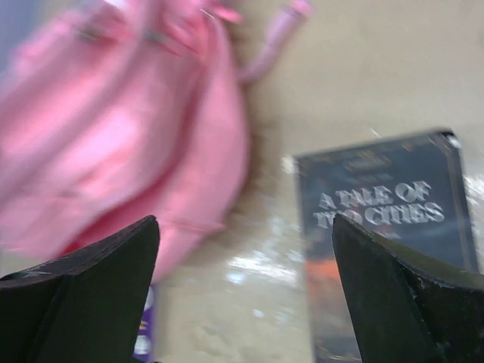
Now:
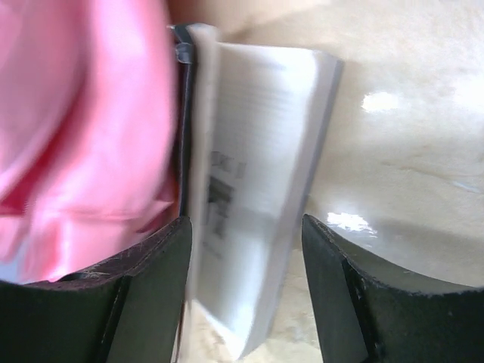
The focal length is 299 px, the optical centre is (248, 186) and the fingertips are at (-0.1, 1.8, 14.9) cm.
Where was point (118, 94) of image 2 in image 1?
[215, 151]
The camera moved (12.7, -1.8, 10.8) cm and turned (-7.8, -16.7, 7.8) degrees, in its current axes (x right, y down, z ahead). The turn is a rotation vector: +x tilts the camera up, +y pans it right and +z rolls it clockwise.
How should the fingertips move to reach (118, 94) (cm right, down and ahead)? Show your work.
In image 1: (215, 151)
Lens distortion: small
With the camera's turn undone = (215, 151) rotated by (7.8, 16.7, -7.8) degrees = (295, 107)
Disparity in x = 295 − 118 = 177 px
Pixels from centre = 295 − 248 = 47 px
Depth = (focal length × move right − pixels from centre × move ahead) / disparity = (299 × 12.7 − 47 × 10.8) / 177 = (3797.3 − 507.6) / 177 = 3289.7 / 177 = 18.6 cm
Right of the camera = (x − centre x) × depth / focal length = (118 − 248) × 18.6 / 299 = -8.1 cm
Down from the camera = (y − centre y) × depth / focal length = (94 − 186) × 18.6 / 299 = -5.7 cm
From the fingertips = (right, down, depth) − fingertips = (-8.1, -5.7, 18.6) − (-0.1, 1.8, 14.9) = (-8.0, -7.5, 3.7) cm
Between the fingers? no
